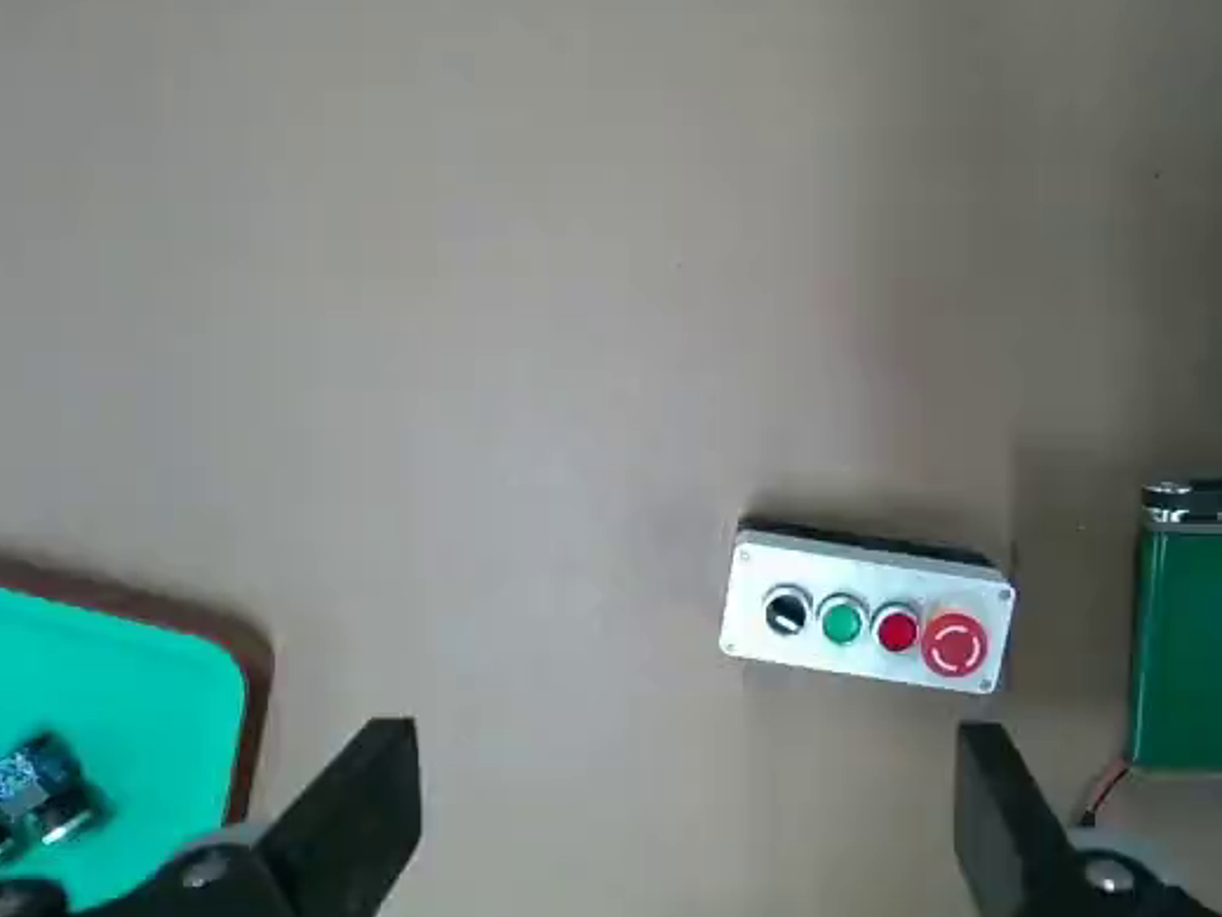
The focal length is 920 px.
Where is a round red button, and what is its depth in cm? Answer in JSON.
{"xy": [955, 645], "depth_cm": 52.8}
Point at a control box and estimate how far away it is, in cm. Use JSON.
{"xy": [912, 614], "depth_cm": 53.9}
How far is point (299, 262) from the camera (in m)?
0.58
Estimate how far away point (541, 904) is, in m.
0.65
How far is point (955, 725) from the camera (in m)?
0.63
